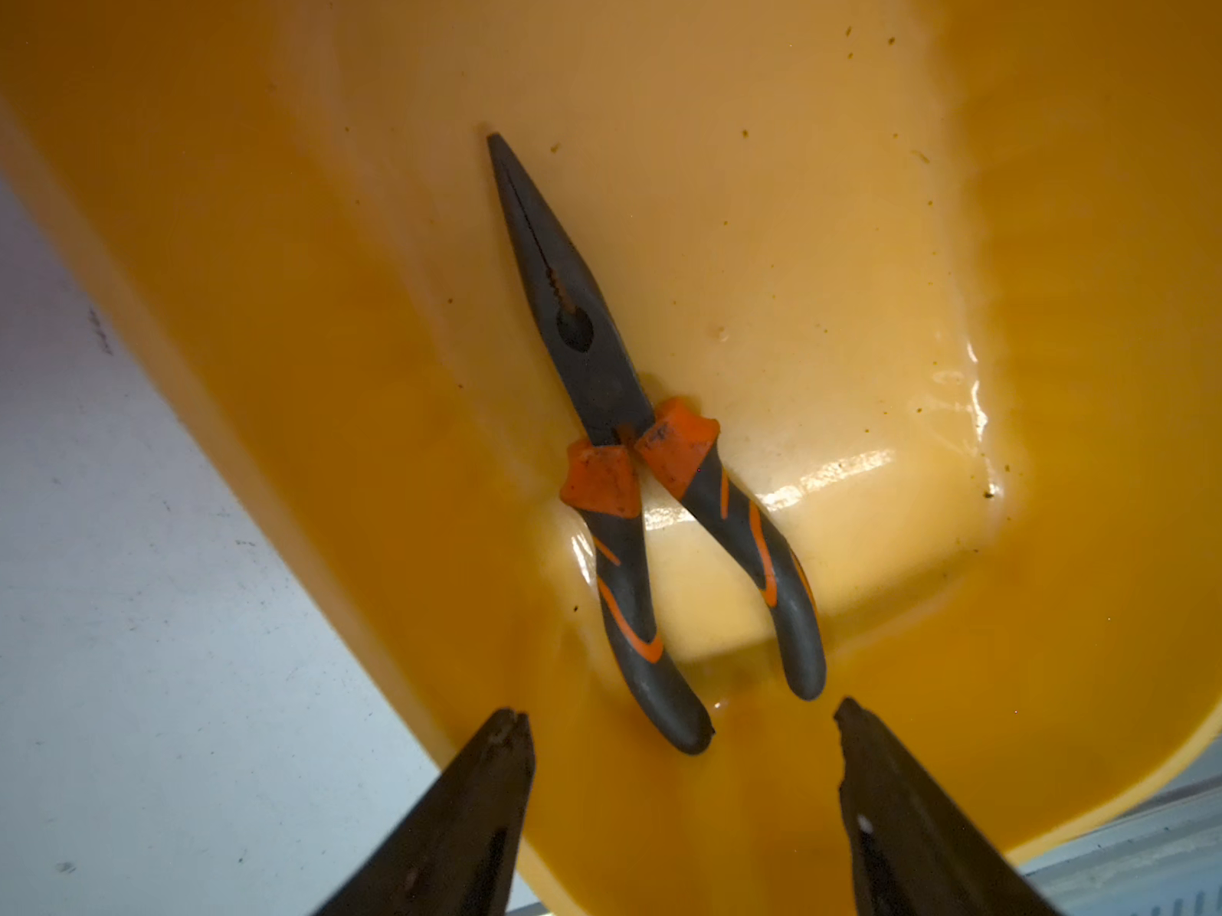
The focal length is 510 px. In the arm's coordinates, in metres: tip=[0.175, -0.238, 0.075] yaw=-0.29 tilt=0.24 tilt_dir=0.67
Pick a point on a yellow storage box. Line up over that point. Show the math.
Yellow storage box: at (1118, 443)
Spot straight below the gripper: (650, 586)
Gap right in the image ≈ 0.106 m
Gap up in the image ≈ 0.044 m
Image right, in the arm's axes = (cos(yaw), sin(yaw)) = (cos(-0.29), sin(-0.29)) = (0.958, -0.286)
Image up, in the arm's axes = (-sin(yaw), cos(yaw)) = (0.286, 0.958)
Move = gap right × image right + gap up × image up = 0.106 × (0.958, -0.286) + 0.044 × (0.286, 0.958) = (0.114, 0.012) m
New position = tip + move = (0.175, -0.238) + (0.114, 0.012) = (0.289, -0.226) m
Distance to move = √(0.114² + 0.012²) = 0.115 m
Already lined up (within 0.02 m)? 0.115 ≥ 0.02, so no
